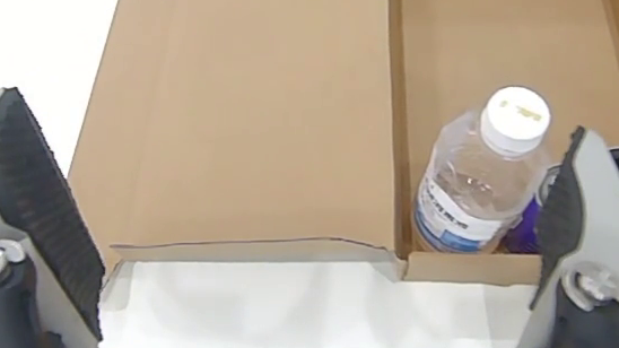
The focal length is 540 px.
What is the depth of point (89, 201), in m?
0.433
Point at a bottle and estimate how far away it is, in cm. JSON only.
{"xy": [487, 163], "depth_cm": 28.4}
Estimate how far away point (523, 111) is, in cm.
26.1
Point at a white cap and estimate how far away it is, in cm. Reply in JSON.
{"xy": [517, 118], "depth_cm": 26.1}
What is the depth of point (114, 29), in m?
0.520
